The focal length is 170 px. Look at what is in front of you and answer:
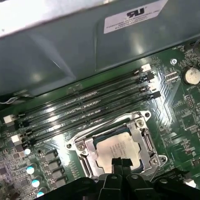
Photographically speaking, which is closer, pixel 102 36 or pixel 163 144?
pixel 102 36

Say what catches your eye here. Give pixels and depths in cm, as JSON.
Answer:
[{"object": "cpu", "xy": [114, 148], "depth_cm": 18.1}, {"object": "case wall", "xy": [62, 58], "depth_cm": 10.1}]

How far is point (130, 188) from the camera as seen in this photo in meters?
0.10

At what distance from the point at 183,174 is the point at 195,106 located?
8.1 centimetres

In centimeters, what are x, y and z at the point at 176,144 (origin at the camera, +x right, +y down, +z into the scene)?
(9.3, 5.4, 19.1)

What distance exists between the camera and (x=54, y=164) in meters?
0.18

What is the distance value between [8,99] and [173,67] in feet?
0.59

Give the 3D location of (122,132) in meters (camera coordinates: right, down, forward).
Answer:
(0.025, 0.036, 0.182)

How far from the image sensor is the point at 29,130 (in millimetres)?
180

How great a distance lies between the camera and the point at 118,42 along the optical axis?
0.11 m

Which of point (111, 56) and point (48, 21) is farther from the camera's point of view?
point (111, 56)

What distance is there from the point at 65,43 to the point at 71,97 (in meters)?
0.11

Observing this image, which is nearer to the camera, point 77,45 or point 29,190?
point 77,45

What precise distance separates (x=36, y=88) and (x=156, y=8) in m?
0.13

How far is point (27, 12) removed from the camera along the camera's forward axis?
0.04 metres

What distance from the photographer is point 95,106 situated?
0.615ft

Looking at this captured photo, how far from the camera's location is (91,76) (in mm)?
189

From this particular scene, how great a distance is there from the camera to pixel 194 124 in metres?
0.19
